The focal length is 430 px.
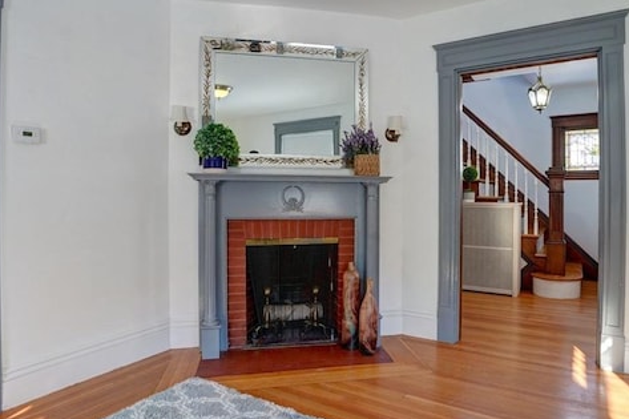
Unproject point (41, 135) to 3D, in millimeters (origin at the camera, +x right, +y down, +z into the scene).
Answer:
(-1483, -410, 2483)

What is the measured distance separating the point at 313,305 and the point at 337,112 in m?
1.50

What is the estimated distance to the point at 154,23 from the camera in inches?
120

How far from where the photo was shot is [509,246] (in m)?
4.64

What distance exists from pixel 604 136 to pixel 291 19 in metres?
2.32

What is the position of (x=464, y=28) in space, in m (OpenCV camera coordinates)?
(1.12, -1.34, 3.11)

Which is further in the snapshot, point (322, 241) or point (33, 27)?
point (322, 241)

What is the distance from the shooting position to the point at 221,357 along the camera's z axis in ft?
9.91

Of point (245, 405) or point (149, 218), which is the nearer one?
point (245, 405)

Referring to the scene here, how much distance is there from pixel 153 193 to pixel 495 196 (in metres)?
4.09

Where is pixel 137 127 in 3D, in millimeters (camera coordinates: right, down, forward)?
(-1174, -554, 2983)

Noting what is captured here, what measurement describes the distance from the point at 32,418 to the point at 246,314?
4.38 feet

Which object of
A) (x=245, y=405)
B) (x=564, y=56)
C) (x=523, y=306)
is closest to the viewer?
(x=245, y=405)

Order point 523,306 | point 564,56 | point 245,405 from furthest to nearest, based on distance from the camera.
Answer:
point 523,306, point 564,56, point 245,405

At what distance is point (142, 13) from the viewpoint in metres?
2.98

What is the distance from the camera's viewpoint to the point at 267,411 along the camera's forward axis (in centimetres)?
222

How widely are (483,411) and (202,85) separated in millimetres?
2717

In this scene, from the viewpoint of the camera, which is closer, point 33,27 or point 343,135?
point 33,27

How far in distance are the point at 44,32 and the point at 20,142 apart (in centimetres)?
63

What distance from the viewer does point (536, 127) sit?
20.2 ft

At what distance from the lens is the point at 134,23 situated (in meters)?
2.94

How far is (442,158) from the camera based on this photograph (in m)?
3.21

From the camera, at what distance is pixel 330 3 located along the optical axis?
122 inches
